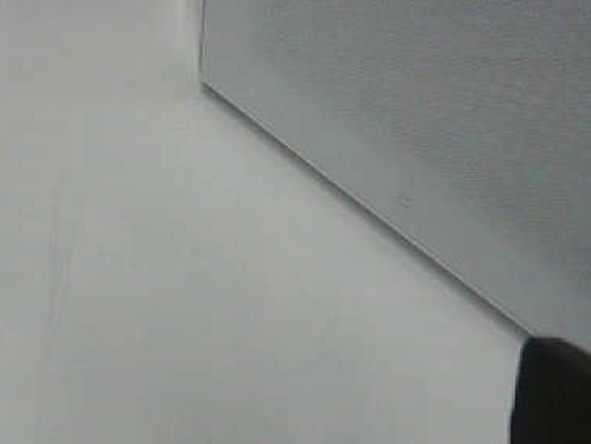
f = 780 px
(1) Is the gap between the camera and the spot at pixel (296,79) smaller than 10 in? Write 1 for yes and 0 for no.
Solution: 0
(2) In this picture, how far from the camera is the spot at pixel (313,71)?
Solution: 17.8 in
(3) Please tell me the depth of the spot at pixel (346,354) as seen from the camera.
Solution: 16.7 in
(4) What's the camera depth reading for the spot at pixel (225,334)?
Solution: 16.6 in
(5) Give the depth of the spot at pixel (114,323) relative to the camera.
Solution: 16.4 in
